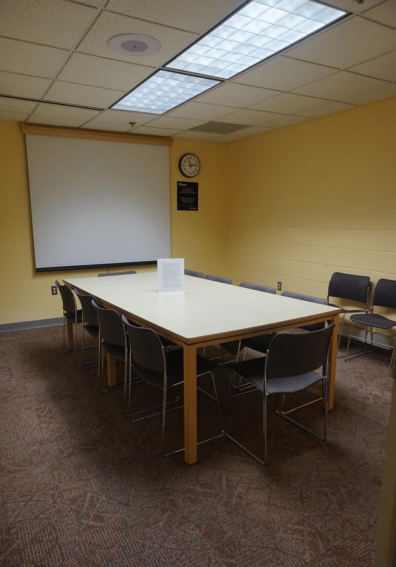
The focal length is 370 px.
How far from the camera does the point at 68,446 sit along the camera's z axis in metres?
2.43

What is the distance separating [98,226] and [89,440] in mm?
3628

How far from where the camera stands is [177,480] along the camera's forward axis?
2.09 meters

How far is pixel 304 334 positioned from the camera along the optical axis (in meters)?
2.15

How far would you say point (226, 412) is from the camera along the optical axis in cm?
285

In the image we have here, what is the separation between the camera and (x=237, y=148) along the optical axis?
6160 millimetres

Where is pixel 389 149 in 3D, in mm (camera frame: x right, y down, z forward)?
(2020, -1419, 3879)

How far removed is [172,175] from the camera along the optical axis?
5988 millimetres

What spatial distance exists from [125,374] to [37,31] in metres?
2.38

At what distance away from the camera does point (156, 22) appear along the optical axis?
90.7 inches

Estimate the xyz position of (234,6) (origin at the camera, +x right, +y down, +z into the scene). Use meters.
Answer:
(0.21, -1.63, 2.17)

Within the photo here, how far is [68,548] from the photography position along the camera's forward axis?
5.47 feet

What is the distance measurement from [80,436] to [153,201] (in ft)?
13.3

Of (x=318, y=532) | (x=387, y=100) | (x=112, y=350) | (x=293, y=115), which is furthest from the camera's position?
(x=293, y=115)

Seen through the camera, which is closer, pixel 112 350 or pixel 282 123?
pixel 112 350

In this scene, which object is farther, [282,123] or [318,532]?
[282,123]

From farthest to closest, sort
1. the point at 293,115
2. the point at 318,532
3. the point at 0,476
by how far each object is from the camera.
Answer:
the point at 293,115 > the point at 0,476 > the point at 318,532

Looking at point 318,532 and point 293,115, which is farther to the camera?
point 293,115

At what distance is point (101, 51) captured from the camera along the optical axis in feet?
8.88

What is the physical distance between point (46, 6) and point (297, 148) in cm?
365

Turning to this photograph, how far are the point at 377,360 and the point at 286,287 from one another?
1.76m

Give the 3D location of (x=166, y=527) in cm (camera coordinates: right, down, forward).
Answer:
(-15, 118, 177)

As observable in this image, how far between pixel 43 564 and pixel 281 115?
4.69 metres
